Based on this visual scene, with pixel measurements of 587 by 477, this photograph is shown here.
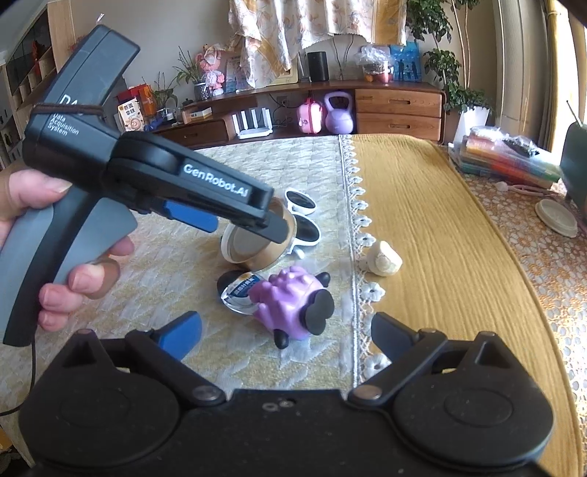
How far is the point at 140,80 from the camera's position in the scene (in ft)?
5.987

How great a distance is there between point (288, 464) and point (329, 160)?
46.3 centimetres

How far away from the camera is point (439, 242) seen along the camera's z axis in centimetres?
25.8

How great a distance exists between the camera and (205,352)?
0.658 feet

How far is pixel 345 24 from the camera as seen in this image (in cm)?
117.4

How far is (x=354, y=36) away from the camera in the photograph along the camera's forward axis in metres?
1.327

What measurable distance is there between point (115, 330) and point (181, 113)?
6.131 feet

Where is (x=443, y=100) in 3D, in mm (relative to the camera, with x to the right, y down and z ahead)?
(861, -828, 1165)

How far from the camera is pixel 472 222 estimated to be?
277mm

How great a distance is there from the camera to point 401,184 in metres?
0.360

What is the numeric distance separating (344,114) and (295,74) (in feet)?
1.574

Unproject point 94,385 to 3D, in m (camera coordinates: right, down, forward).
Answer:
(-0.048, 0.033, 0.049)

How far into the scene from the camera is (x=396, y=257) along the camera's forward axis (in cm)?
22.6

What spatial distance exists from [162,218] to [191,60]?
77.60 inches

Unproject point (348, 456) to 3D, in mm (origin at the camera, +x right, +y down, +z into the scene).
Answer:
(11, 37, 38)

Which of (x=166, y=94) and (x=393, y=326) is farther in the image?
(x=166, y=94)

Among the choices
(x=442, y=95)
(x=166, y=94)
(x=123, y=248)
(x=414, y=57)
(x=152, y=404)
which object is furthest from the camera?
(x=166, y=94)

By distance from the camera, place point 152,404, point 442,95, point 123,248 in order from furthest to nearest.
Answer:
point 442,95, point 123,248, point 152,404

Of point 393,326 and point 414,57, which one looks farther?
point 414,57

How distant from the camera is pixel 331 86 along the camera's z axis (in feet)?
4.511

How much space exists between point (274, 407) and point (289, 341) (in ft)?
0.496

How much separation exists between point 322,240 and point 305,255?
2.7 cm
